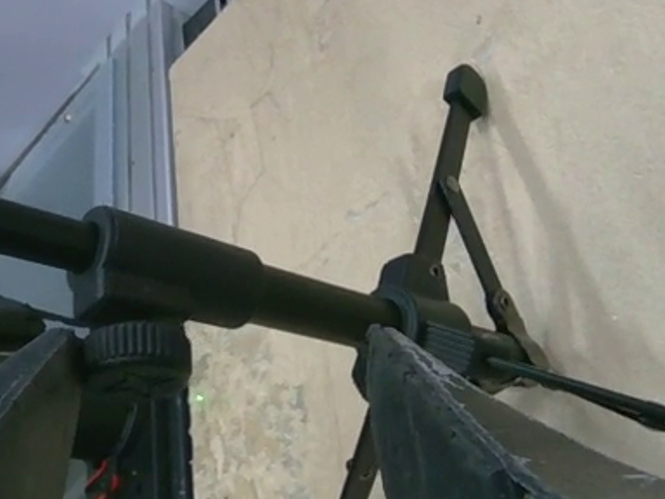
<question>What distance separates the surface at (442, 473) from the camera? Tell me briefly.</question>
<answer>Looking through the camera, the surface at (442, 473) is about 10.2 cm away.</answer>
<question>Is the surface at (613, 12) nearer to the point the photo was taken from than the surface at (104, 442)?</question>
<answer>yes</answer>
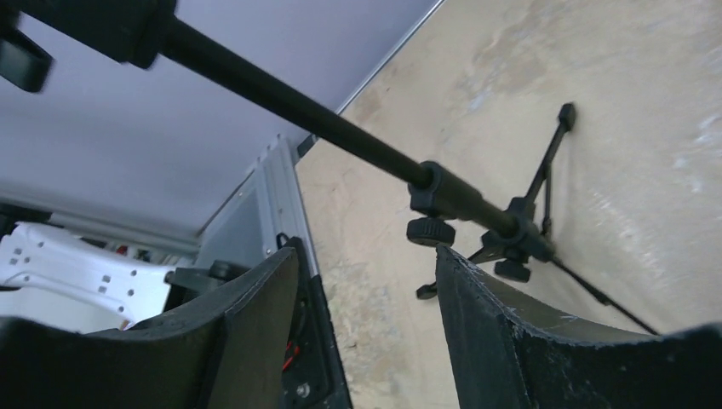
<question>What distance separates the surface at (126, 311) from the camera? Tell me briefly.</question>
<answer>Looking through the camera, the surface at (126, 311) is about 33.6 cm away.</answer>
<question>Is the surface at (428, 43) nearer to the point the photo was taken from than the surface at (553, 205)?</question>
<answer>no</answer>
